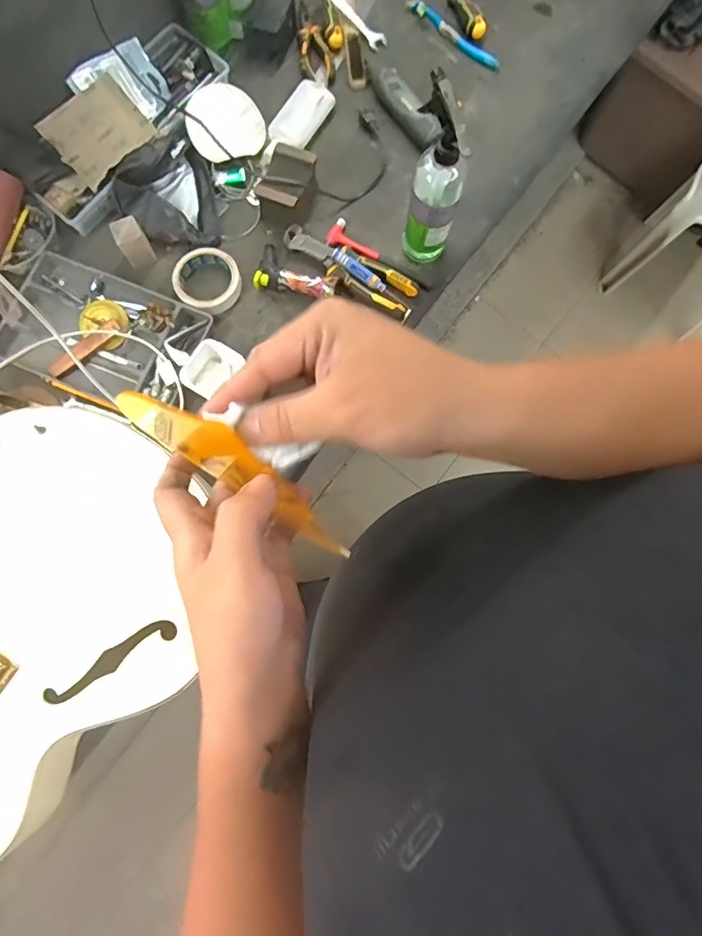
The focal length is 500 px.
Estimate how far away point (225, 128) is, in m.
0.758
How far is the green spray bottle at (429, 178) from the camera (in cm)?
66.4
